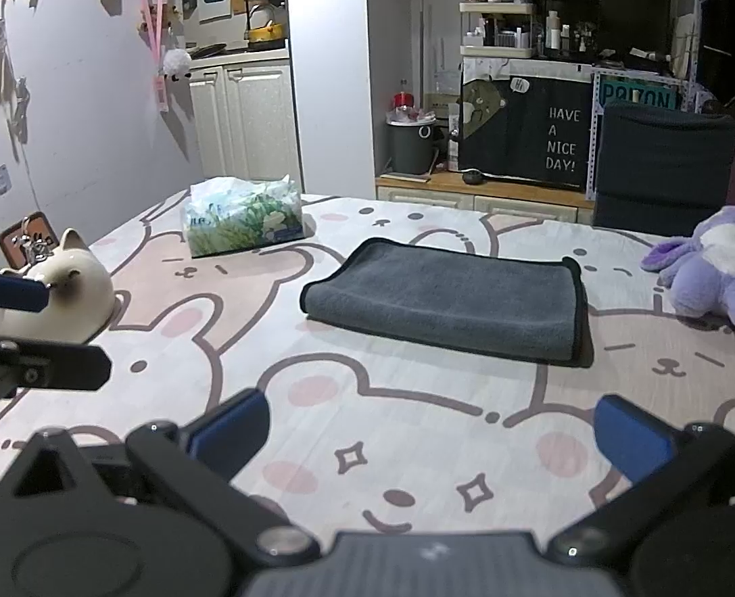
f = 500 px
The distance from the camera to pixel (671, 318) is 503 mm.
Pixel (387, 101) has a depth from the camera of 2404 mm.
Measured point to point, pixel (121, 383) and pixel (671, 318) are 618 mm apart.
The distance between the camera and pixel (121, 383) comes out to 492 mm.
Along the camera's viewing axis, pixel (458, 338) is 496 mm out.
Measured from the camera, pixel (146, 107) is 1204 mm away.
As far as I can tell, pixel (255, 311) is 594 mm from the camera.
The depth of pixel (311, 176) is 2661 mm.
